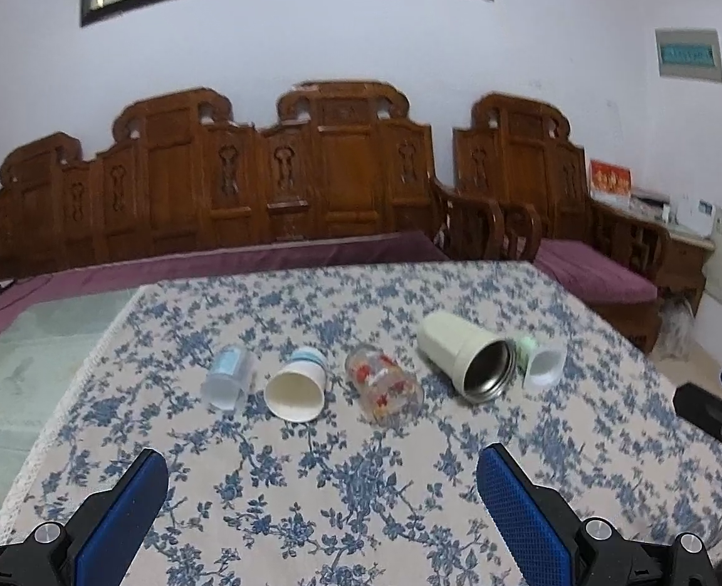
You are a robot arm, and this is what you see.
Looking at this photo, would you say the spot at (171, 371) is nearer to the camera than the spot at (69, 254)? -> Yes
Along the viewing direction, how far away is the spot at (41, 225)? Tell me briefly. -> Looks like 130.9 cm.
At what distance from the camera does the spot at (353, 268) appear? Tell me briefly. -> Maybe 90.2 cm.
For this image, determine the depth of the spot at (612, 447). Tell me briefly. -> Depth: 38.4 cm.
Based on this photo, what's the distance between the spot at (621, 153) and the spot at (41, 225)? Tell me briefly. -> About 287.9 cm, straight-line.
